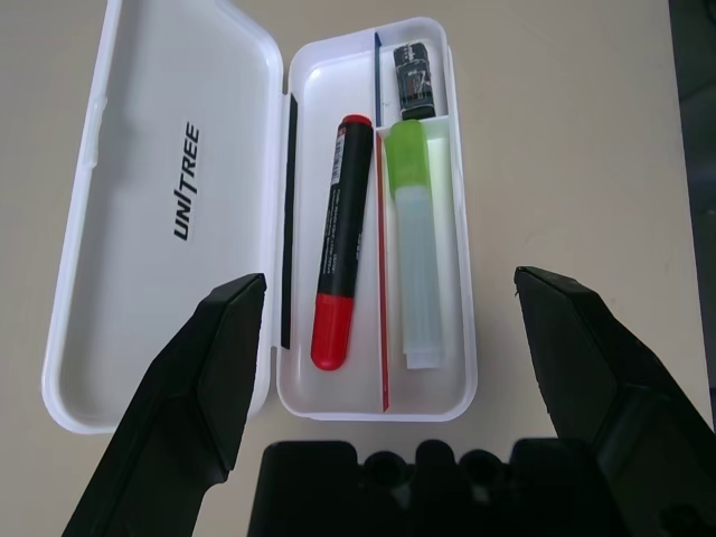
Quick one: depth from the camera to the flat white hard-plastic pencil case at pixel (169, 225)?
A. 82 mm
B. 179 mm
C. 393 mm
B
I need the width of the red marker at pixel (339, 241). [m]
0.017 m.
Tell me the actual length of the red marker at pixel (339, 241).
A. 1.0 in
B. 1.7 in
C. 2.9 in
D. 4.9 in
D
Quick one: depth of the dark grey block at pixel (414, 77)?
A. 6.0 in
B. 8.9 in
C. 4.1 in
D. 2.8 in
B
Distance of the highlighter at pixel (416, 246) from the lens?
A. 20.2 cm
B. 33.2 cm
A
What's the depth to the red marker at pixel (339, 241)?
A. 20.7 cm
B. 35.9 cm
A
